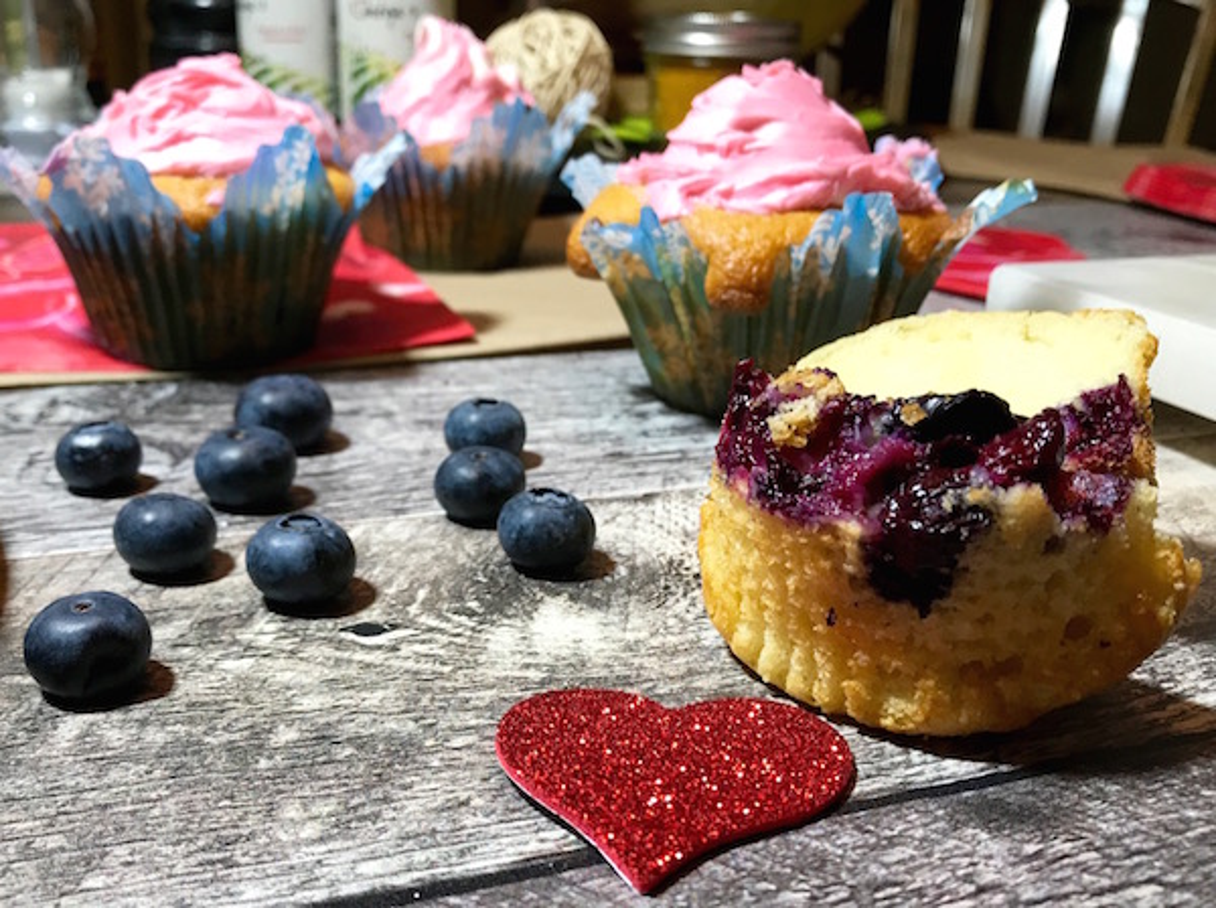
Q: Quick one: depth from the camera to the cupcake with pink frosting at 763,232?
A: Around 0.311 metres
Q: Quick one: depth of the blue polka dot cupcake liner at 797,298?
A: Around 0.320 metres
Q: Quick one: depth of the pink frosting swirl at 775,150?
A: Around 0.318 metres
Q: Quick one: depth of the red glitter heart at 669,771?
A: Around 0.231 metres
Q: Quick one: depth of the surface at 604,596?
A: Around 0.270 metres
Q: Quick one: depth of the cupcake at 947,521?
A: Around 0.228 metres
